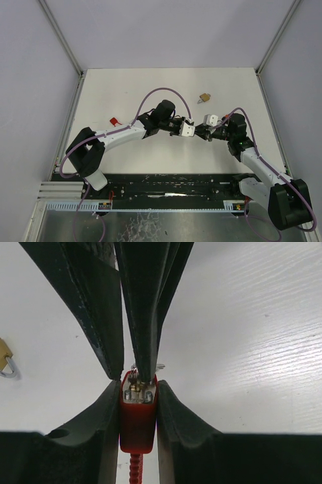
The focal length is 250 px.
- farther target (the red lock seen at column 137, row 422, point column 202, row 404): point column 202, row 404
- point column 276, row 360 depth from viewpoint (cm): 25
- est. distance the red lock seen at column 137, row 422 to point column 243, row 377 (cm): 17
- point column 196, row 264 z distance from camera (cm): 28
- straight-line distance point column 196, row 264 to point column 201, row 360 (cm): 11
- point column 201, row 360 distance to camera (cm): 27
